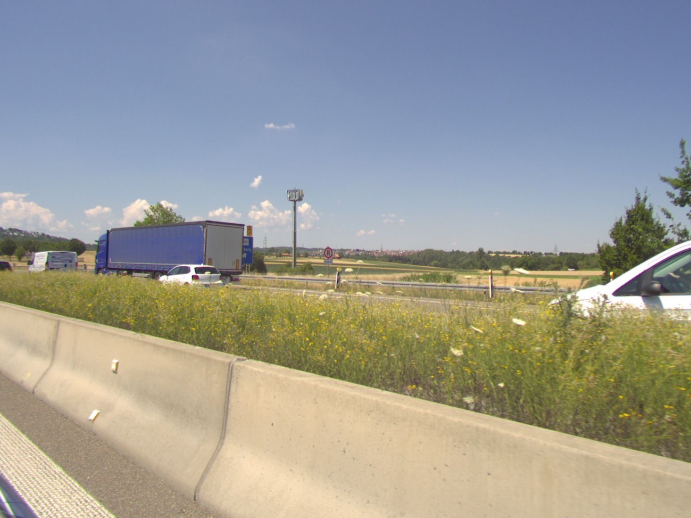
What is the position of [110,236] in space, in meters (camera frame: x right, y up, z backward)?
(-17.56, 1.65, -36.06)

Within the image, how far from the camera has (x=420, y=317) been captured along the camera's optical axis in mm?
13889

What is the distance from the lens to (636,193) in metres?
21.6

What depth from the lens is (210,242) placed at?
26.4m

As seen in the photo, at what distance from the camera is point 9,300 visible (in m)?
8.33

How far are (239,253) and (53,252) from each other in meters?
15.0

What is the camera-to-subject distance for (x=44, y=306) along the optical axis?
23.9 feet

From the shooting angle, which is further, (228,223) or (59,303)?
(228,223)

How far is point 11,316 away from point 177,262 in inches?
889

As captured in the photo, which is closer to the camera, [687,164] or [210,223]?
[687,164]

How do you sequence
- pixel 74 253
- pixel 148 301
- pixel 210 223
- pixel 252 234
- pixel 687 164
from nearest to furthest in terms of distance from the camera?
pixel 148 301
pixel 687 164
pixel 210 223
pixel 252 234
pixel 74 253

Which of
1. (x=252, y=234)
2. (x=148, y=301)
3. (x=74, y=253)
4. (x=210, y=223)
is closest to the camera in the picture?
(x=148, y=301)

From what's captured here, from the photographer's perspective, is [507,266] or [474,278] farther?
[474,278]

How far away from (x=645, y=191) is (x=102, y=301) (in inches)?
913

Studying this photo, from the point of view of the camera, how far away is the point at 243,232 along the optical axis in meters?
27.3

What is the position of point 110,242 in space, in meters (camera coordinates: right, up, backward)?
(-17.52, 1.25, -35.88)

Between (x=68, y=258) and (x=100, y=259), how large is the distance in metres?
3.58

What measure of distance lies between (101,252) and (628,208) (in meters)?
35.6

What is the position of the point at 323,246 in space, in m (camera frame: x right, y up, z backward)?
(-1.47, 0.81, -31.22)

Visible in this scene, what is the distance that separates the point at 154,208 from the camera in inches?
2212

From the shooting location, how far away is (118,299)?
6.83m

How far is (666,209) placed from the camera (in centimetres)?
1901

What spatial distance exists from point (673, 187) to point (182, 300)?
878 inches
